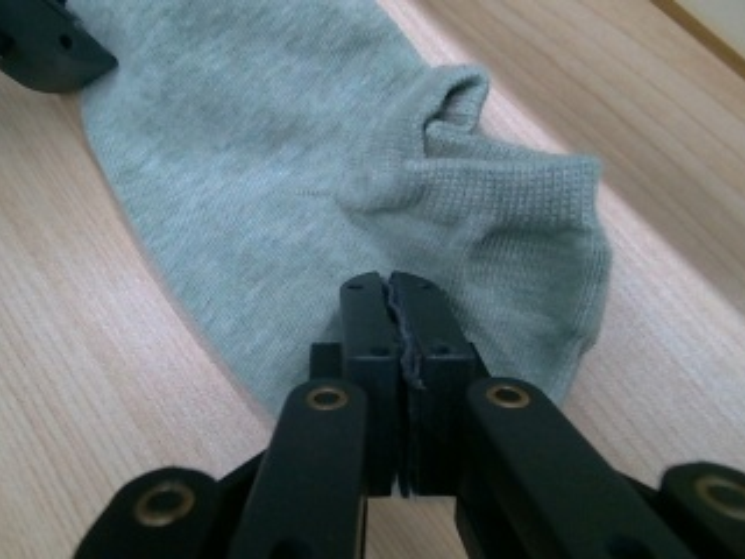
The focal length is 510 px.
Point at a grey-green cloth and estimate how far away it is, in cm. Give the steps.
Position in the image: (306, 168)
Opposite edges: (125, 208), (594, 185)
Size in pixels = √((594 − 125)² + (208 − 185)²) = 470 px
Real size ≈ 10.6 cm
Distance from the camera = focal length × real size / size in pixels = 510 × 10.6 / 470 = 11.5 cm
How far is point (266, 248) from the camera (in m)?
0.104
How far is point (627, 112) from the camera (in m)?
0.122
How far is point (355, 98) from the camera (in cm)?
11.0
